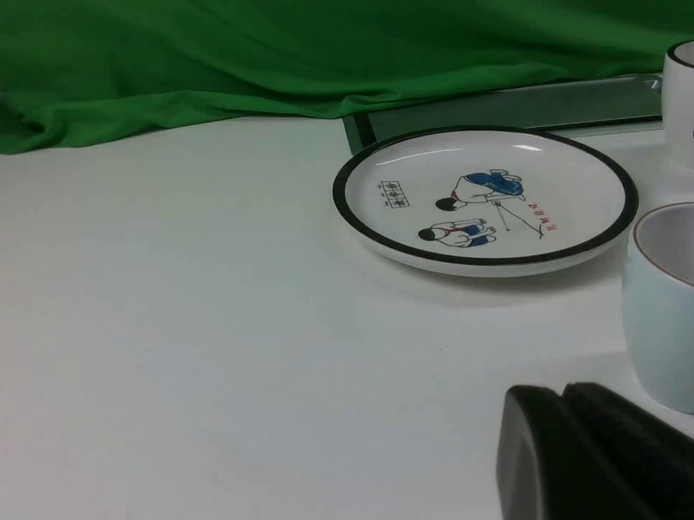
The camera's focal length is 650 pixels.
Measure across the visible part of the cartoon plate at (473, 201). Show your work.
True size ≈ 18.2 cm
Edge pixels: (335, 201), (637, 201)
Size in the image = 637 − 335 = 302 px
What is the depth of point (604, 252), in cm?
39.3
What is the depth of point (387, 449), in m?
0.29
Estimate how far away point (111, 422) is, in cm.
31.3
